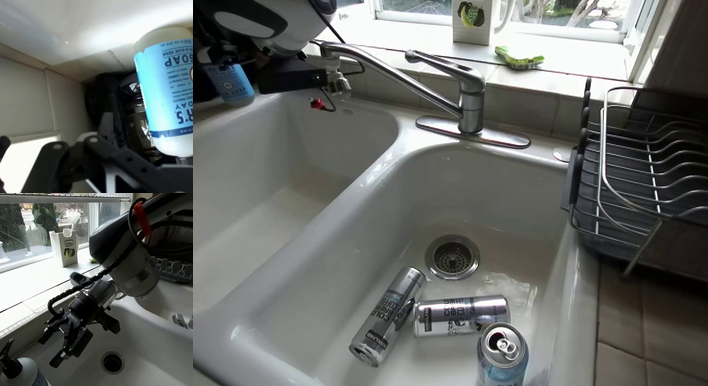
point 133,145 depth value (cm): 32.3
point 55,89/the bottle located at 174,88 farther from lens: point 55,89
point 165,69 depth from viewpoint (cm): 18.0
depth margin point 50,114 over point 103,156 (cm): 15.4
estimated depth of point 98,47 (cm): 21.5
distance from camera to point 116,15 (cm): 16.7
